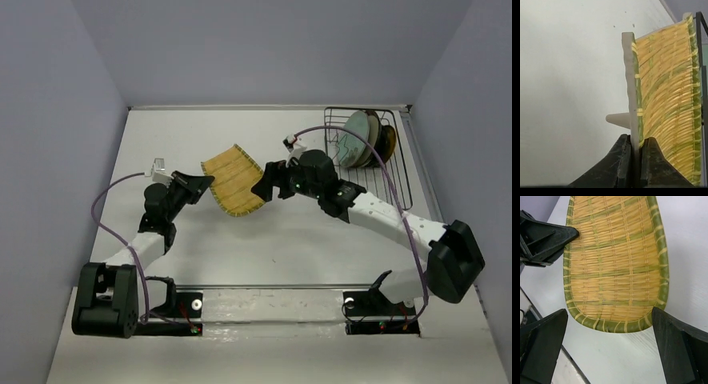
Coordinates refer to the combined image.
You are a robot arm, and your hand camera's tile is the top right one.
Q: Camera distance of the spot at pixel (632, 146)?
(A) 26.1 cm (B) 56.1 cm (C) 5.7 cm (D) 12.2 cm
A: D
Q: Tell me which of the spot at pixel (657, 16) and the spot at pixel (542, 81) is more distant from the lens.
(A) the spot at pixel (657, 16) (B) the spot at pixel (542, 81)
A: A
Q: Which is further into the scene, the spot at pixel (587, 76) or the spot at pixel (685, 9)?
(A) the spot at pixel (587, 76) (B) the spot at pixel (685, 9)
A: B
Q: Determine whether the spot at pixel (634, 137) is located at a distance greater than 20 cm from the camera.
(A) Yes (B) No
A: B
